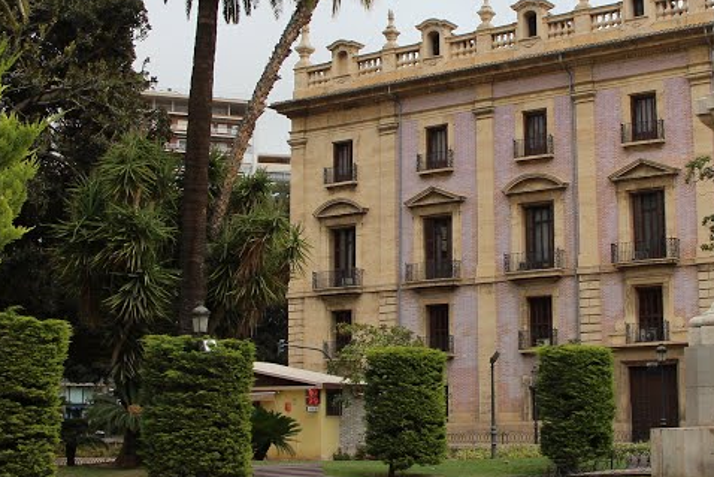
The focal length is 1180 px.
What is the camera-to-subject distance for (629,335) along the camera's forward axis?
4137 centimetres

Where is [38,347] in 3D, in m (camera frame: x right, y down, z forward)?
(-4.74, 1.62, 18.16)

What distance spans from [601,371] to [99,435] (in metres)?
14.1

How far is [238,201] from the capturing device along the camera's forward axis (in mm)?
31593

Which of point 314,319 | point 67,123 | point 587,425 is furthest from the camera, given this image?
point 314,319

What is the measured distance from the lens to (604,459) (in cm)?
2649

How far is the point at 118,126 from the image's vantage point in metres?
39.2

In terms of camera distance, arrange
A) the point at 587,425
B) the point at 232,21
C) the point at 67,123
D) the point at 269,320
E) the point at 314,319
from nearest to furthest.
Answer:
the point at 587,425 → the point at 232,21 → the point at 67,123 → the point at 314,319 → the point at 269,320

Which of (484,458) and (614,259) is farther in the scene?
(614,259)

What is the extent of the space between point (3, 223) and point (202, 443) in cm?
1591

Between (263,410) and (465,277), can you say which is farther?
(465,277)

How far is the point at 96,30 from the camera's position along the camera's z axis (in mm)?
41778

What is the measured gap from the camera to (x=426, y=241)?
155 ft

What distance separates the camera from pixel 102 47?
42.1 meters

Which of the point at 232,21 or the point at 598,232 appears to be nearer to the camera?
the point at 232,21

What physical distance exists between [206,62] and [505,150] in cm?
2228

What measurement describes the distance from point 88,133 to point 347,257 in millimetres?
13557

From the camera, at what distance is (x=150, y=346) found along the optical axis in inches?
834

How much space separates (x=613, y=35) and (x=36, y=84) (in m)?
20.5

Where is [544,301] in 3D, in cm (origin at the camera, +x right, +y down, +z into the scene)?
(703, 235, 4407)

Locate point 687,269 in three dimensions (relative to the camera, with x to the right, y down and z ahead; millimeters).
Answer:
(11527, 1101, 40613)

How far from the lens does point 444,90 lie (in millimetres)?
47232

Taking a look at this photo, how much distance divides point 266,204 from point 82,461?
31.5 ft
